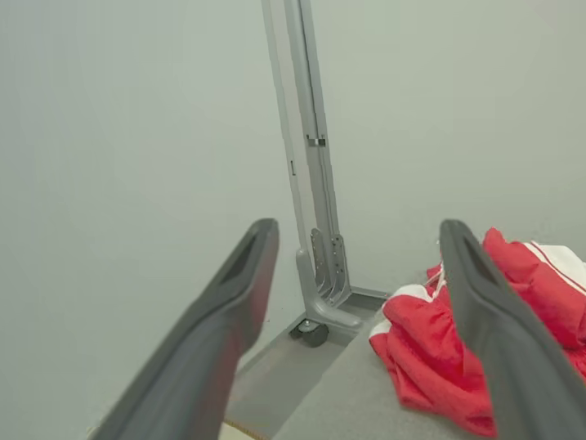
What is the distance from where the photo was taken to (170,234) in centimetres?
69.9

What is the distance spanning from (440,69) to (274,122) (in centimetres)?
36.4

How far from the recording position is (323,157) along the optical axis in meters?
1.010

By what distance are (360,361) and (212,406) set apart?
0.369m

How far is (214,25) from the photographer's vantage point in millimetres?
729

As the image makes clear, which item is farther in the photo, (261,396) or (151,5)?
(261,396)

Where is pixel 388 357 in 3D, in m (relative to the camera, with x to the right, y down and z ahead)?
(0.091, 0.131, 0.372)

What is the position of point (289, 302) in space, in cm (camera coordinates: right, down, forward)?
(-0.5, 19.6, 96.5)

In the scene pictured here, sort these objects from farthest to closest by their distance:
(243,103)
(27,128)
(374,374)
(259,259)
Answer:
(243,103) → (27,128) → (374,374) → (259,259)

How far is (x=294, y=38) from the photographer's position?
884mm

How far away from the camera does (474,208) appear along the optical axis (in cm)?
82.5

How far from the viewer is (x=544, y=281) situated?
0.305 m

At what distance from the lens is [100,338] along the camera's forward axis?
2.052ft

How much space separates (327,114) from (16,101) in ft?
2.042

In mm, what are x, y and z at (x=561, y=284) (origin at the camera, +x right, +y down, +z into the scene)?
(223, 54, 306)

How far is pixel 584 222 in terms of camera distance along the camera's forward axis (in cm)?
70.0

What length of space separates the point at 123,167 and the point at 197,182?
13.5 centimetres

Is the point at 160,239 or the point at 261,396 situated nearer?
the point at 160,239

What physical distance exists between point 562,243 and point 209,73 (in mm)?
755

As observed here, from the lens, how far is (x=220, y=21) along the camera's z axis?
2.427 ft

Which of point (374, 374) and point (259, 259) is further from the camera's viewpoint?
point (374, 374)

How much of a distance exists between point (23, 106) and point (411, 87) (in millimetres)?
665

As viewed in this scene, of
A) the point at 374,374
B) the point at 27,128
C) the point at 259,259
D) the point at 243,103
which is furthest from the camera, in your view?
the point at 243,103
